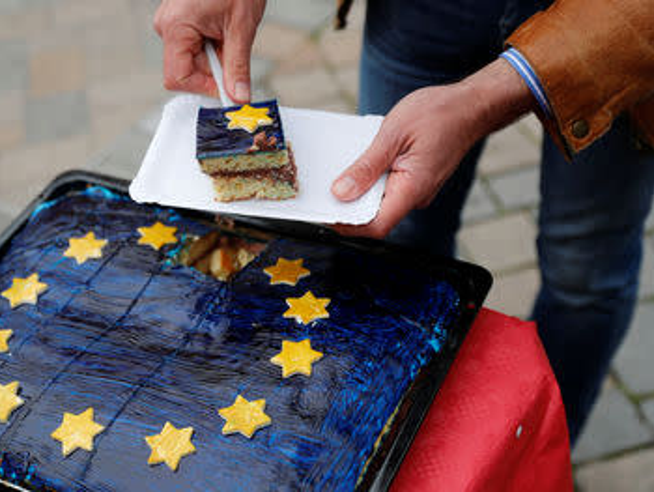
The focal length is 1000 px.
[request] How far does the camera sit from the striped shirt cuff at [527, 77], in m? Leave out the unit.
[reply] 0.777
[request] How far does the camera sit from the slice of cake at [245, 152], in m? Leave out the unit.
[reply] 0.769
[request] How far does the camera sit from the yellow star at [77, 431], in m? Leave out the unit.
[reply] 0.712
[request] How far does the camera sit from pixel [195, 70], in m? Leave out the unit.
[reply] 0.911
[request] How far does the camera sit from pixel [202, 313], in m? Leave out the unit.
[reply] 0.761
[request] How far does the camera sit from pixel [217, 70], in m? Leave out the unit.
[reply] 0.892
[request] From where this photo was taken, how far away is pixel [385, 197], in m? Leave out the unit.
[reply] 0.789
[request] Measure the straight-line distance from the striped shirt cuff at [527, 77] to the yellow star at [77, 431]. In m, please. Leave out the unit.
[reply] 0.431
